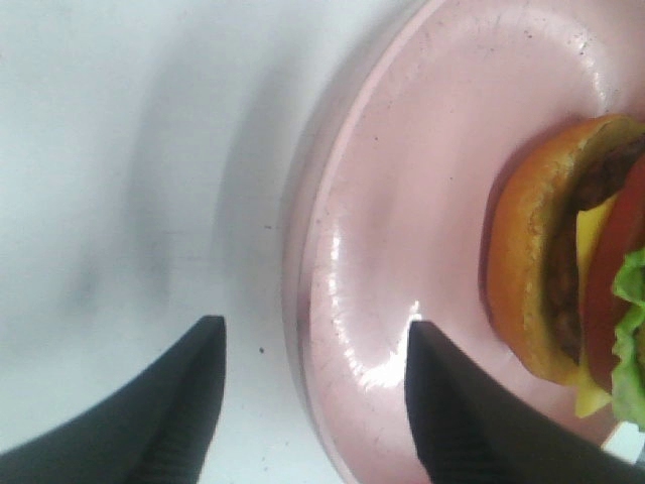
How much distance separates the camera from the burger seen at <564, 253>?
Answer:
16.0cm.
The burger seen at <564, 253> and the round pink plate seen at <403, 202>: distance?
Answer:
5.3cm.
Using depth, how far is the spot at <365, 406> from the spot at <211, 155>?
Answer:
9.8cm.
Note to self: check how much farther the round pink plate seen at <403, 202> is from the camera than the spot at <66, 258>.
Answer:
4.8cm.
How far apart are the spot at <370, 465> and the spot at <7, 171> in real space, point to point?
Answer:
13.5cm.
